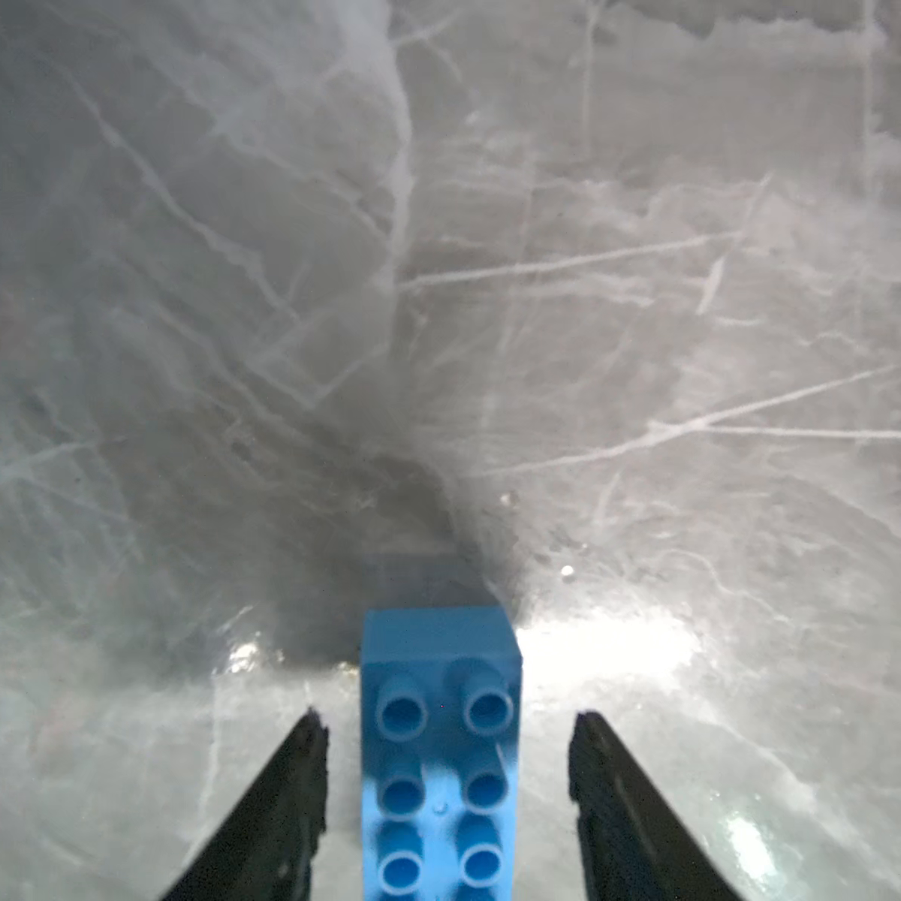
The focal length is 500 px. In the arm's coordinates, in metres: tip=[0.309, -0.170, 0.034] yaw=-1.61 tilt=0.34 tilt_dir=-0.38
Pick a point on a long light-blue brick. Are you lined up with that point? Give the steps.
Long light-blue brick: pixel (439, 748)
Where the gripper would land: (458, 738)
Error right in the image ~ -0.004 m
Error up in the image ~ -0.001 m
Image right, in the arm's axes = (cos(yaw), sin(yaw)) = (cos(-1.61), sin(-1.61)) = (-0.039, -0.999)
Image up, in the arm's axes = (-sin(yaw), cos(yaw)) = (0.999, -0.039)
Move = error right * image right + error up * image up = -0.004 * (-0.039, -0.999) + (-0.001) * (0.999, -0.039) = (-0.001, 0.004) m
Target = tip + move = (0.309, -0.170) + (-0.001, 0.004) = (0.308, -0.166) m
Length of the move = sqrt((-0.001)**2 + 0.004**2) = 0.004 m
Lined up (within 0.02 m)? 0.004 < 0.02, so yes
